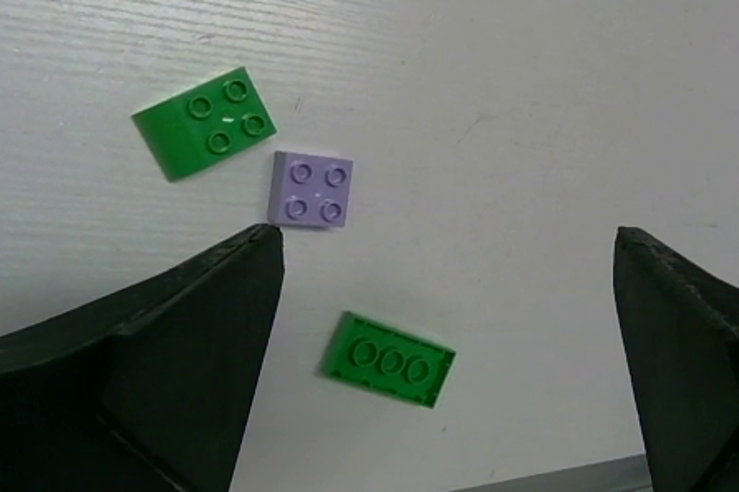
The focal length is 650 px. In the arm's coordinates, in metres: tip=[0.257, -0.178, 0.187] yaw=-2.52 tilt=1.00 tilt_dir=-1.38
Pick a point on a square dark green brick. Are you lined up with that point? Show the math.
Square dark green brick: pixel (209, 123)
Where the gripper would land, going straight down: (251, 197)
Gap right in the image ≈ -0.022 m
Gap up in the image ≈ 0.033 m
Image right, in the arm's axes = (cos(yaw), sin(yaw)) = (cos(-2.52), sin(-2.52)) = (-0.813, -0.582)
Image up, in the arm's axes = (-sin(yaw), cos(yaw)) = (0.582, -0.813)
Move = gap right × image right + gap up × image up = -0.022 × (-0.813, -0.582) + 0.033 × (0.582, -0.813) = (0.037, -0.014) m
Goal = tip + move = (0.257, -0.178) + (0.037, -0.014) = (0.294, -0.192) m
Distance to move = √(0.037² + (-0.014)²) = 0.040 m
Lined up (within 0.02 m)? 0.040 ≥ 0.02, so no
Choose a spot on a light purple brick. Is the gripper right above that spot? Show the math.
Light purple brick: pixel (309, 184)
Where the gripper would land, going straight down: (251, 197)
Gap right in the image ≈ 0.020 m
Gap up in the image ≈ 0.007 m
Image right, in the arm's axes = (cos(yaw), sin(yaw)) = (cos(-2.52), sin(-2.52)) = (-0.813, -0.582)
Image up, in the arm's axes = (-sin(yaw), cos(yaw)) = (0.582, -0.813)
Move = gap right × image right + gap up × image up = 0.020 × (-0.813, -0.582) + 0.007 × (0.582, -0.813) = (-0.012, -0.017) m
Goal = tip + move = (0.257, -0.178) + (-0.012, -0.017) = (0.245, -0.195) m
Distance to move = √((-0.012)² + (-0.017)²) = 0.021 m
Lined up (within 0.02 m)? 0.021 ≥ 0.02, so no
